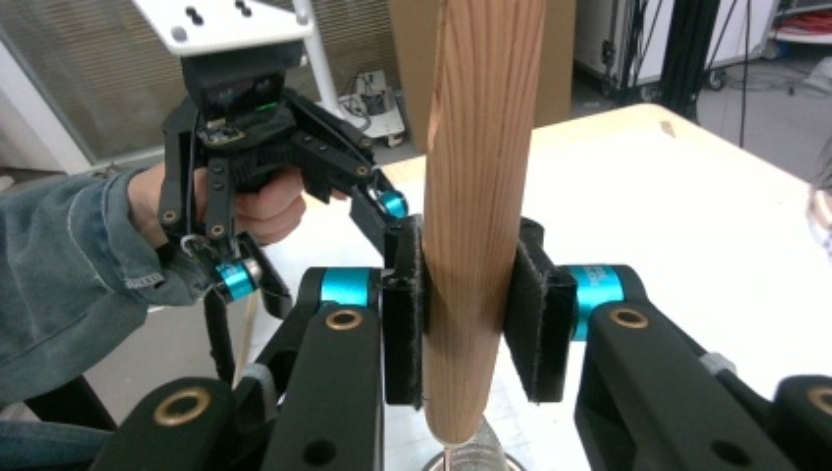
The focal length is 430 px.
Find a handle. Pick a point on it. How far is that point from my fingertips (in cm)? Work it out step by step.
Where the fingertips would meet: pixel (450, 259), depth ≈ 11.2 cm
Handle: pixel (481, 177), depth ≈ 7.6 cm
Forward = object depth - fingertip depth = 7.6 - 11.2 = -3.6 cm
Right of the fingertips ≈ 0.3 cm
Down from the fingertips ≈ -1.7 cm
Total distance = √(forward² + right² + down²) = √((-3.6)² + 0.3² + (-1.7)²) = 4.0 cm
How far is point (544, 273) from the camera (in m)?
0.081
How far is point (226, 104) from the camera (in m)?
0.223
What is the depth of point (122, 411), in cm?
116.4
